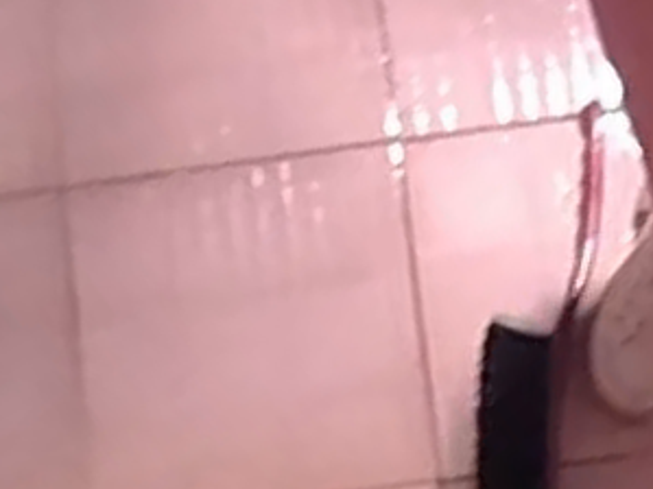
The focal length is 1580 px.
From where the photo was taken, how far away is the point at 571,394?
1.300 m

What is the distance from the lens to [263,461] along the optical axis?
1351 millimetres

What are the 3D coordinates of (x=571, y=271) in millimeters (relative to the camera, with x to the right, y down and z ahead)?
(209, 24, 1337)

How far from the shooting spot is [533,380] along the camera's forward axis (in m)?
1.310

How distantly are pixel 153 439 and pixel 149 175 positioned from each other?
22.9 centimetres

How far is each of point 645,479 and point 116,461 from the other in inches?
17.70

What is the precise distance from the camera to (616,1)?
45.4 centimetres

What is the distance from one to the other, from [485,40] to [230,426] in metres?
0.403

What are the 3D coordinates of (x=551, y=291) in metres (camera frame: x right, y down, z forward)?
(0.192, 0.041, 1.339)

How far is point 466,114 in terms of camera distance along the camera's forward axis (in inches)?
55.06

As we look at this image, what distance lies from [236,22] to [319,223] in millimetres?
191

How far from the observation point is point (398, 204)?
139.2cm

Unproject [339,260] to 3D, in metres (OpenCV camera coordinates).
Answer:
(0.012, 0.014, 1.393)

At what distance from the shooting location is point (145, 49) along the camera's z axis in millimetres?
1384

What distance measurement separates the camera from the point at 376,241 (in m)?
1.397

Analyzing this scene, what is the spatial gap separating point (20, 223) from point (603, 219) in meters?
0.540

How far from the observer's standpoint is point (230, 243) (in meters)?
1.407

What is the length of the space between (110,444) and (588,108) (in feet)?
1.664
